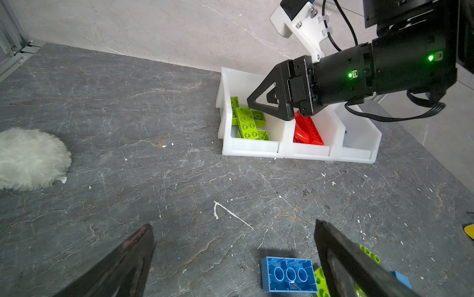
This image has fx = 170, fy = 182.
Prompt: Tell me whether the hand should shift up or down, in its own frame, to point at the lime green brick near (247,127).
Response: down

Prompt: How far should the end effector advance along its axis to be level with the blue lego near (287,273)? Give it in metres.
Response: 0.055m

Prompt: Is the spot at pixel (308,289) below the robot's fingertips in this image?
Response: yes

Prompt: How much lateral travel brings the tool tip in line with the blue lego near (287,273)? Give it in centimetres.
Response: right by 6.5cm

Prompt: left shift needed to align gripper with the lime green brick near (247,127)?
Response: no

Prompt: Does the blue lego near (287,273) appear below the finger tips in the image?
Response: yes

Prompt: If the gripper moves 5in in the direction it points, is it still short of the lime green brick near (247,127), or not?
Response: yes

